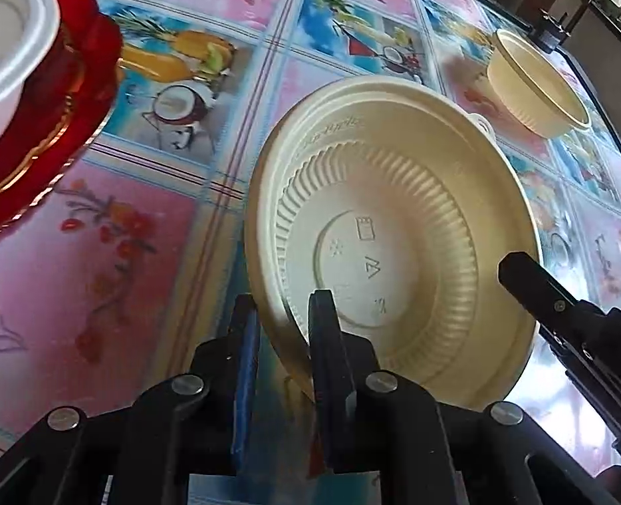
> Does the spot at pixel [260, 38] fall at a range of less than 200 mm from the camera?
nope
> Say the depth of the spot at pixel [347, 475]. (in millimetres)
150 mm.
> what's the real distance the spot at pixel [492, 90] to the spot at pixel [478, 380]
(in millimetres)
Estimated: 326 mm.
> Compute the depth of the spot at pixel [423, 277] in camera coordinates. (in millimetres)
Roughly 194 mm from the viewpoint.
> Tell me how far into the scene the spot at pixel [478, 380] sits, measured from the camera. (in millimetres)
Its depth is about 168 mm.
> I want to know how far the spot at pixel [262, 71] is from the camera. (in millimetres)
It's about 247 mm away.
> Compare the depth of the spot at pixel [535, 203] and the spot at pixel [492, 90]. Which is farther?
It would be the spot at pixel [492, 90].
